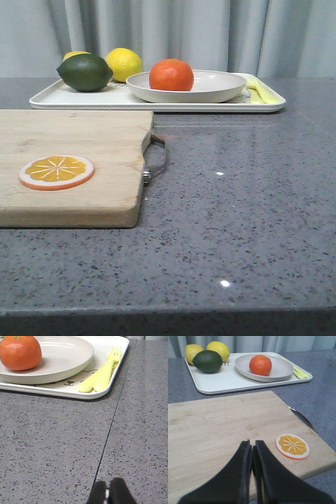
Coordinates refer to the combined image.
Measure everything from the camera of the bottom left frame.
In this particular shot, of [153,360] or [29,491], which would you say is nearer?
[29,491]

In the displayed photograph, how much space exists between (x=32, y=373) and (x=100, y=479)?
0.273m

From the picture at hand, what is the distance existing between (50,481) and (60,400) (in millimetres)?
169

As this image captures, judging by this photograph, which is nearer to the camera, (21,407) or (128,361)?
(21,407)

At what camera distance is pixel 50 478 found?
12.13 inches

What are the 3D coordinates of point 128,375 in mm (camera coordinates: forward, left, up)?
(507, -79, 79)

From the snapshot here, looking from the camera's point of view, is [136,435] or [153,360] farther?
[153,360]

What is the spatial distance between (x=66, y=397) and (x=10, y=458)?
0.149 meters

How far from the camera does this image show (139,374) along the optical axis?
51.0cm

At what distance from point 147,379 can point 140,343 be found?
0.573 ft

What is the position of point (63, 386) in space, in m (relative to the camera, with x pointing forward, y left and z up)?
(0.475, 0.033, 0.054)

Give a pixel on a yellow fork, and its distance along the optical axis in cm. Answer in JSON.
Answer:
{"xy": [100, 375], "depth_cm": 48.2}

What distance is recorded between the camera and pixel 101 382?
1.513 feet

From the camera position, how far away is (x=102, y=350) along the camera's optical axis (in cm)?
59.7

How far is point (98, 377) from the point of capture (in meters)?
0.482

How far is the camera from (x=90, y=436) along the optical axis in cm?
36.5

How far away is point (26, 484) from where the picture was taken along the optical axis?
304 mm

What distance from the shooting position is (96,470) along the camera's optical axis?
31.5cm
